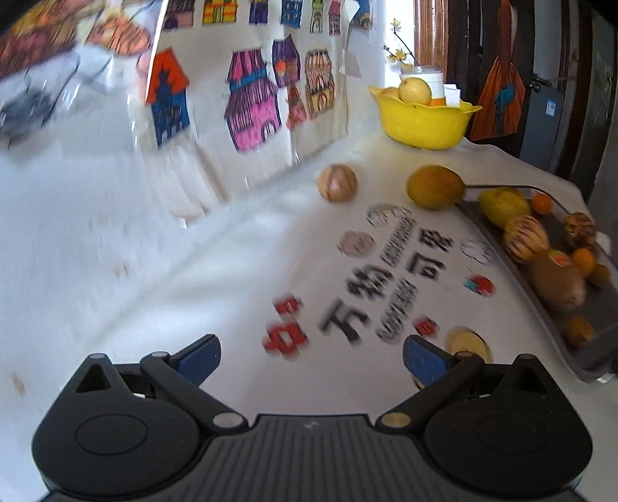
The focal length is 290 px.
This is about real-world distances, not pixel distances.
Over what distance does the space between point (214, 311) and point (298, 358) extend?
81mm

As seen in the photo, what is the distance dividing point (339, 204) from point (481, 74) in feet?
2.655

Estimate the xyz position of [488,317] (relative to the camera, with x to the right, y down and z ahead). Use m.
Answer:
(0.147, 0.041, 0.203)

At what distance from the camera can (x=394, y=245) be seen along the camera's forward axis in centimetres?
27.5

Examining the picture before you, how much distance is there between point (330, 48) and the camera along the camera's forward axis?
1.073 feet

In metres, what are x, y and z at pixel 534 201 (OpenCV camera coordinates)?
(0.318, -0.095, 0.308)

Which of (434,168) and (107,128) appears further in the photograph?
(434,168)

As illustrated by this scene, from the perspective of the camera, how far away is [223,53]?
0.198 meters

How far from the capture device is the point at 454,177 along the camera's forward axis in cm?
29.1

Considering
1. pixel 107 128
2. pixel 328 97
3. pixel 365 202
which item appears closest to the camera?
pixel 107 128

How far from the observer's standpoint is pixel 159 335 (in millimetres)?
201

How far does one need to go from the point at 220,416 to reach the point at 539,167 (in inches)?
86.50

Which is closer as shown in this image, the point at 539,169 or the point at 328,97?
the point at 328,97

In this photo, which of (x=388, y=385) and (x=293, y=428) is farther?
(x=388, y=385)

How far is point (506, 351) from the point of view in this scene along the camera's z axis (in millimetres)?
177

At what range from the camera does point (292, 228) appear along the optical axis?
0.990ft

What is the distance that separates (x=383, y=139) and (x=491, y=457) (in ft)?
1.858

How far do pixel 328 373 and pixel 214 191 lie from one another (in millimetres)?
181

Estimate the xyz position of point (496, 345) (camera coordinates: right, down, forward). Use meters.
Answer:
(0.144, 0.060, 0.183)

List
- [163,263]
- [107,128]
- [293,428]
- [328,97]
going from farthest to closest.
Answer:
[328,97]
[163,263]
[107,128]
[293,428]

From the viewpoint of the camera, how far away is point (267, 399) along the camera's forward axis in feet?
0.548

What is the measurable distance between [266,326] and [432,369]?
0.133 m

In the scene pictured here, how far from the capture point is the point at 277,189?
1.141 ft
